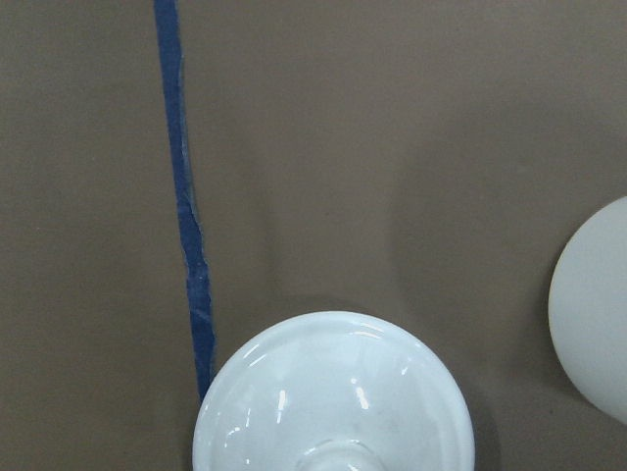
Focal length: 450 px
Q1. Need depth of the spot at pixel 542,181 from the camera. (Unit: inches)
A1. About 7.6 in.

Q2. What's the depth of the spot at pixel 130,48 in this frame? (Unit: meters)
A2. Somewhere near 0.188 m.

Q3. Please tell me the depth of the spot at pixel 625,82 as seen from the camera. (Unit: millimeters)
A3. It's roughly 193 mm from the lens.

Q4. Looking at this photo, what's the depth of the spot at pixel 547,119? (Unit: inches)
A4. It's about 7.6 in away.

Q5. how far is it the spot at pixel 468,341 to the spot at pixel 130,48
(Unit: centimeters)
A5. 18.6 cm or so.

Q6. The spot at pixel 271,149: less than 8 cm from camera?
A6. No.

